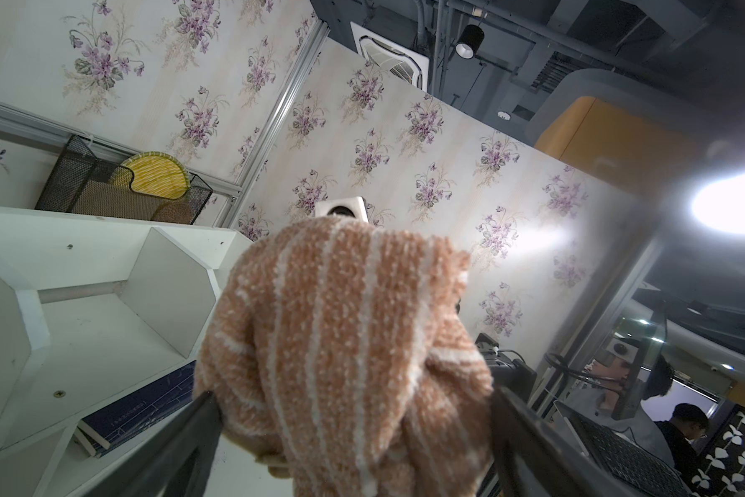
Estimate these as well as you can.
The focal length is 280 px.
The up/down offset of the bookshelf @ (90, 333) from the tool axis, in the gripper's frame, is 14.3cm down.
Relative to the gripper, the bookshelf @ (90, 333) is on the left.
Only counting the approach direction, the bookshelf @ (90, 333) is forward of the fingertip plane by 17.9cm.
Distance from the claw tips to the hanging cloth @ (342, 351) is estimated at 2.9cm.
